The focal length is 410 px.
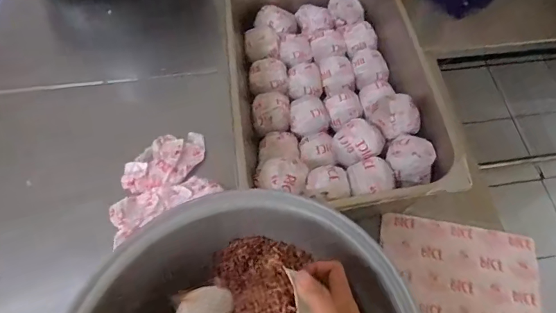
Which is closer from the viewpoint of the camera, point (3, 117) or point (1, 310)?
point (1, 310)

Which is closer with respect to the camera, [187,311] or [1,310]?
[187,311]

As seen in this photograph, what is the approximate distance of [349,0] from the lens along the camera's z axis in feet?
2.65

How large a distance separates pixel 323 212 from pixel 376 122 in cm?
27.2

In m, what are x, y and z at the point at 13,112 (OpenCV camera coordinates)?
(-0.486, -0.085, 0.806)

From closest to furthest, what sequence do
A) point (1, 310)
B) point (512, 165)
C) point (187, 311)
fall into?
1. point (187, 311)
2. point (1, 310)
3. point (512, 165)

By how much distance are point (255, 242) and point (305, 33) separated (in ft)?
1.53

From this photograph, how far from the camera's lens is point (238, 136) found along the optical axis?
61.2cm

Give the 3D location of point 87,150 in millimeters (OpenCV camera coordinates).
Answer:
(-387, -16, 886)

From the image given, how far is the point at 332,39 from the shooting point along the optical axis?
31.39 inches

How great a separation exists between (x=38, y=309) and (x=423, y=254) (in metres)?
0.62

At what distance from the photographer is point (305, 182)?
1.990 ft

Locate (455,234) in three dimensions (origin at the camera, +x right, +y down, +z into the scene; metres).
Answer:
(0.292, 0.125, 0.650)

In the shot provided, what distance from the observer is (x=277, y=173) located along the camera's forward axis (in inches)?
23.79

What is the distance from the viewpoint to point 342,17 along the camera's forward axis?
826mm

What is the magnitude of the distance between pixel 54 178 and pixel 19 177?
0.06 m

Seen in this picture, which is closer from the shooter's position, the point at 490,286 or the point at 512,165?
the point at 490,286

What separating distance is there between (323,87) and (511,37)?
738mm

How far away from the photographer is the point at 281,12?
81.3cm

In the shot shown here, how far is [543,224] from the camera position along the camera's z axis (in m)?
1.48

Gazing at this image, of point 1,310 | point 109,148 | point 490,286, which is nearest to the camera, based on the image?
point 490,286

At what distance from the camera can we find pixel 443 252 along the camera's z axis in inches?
25.36

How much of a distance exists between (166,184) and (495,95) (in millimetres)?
1494
